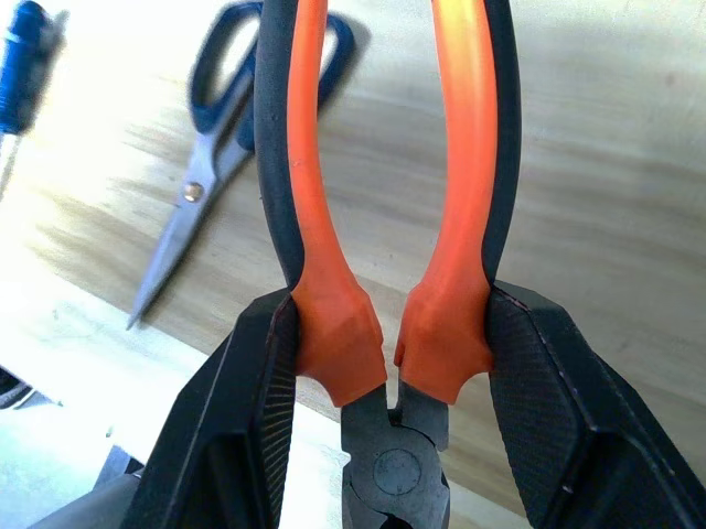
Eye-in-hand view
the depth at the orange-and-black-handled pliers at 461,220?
Roughly 8.4 centimeters from the viewpoint.

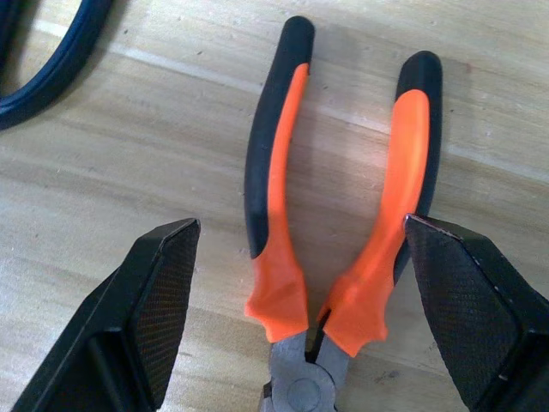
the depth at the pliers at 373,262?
Roughly 10.4 centimeters from the viewpoint.

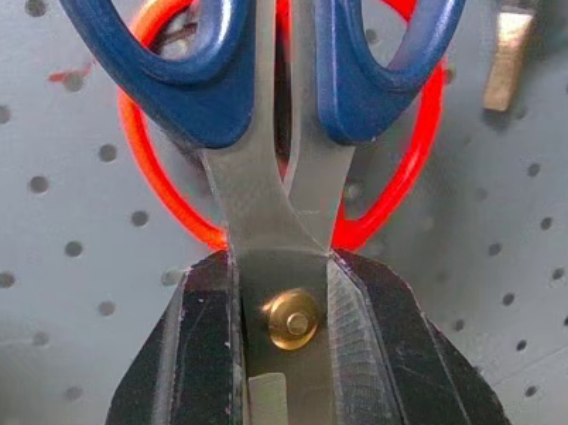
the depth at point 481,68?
Roughly 22.3 centimeters from the viewpoint.

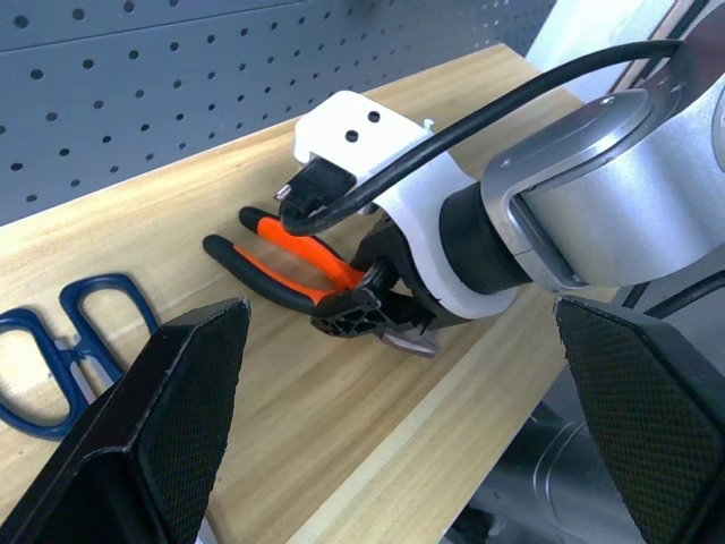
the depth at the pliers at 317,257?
Roughly 27.7 centimeters from the viewpoint.

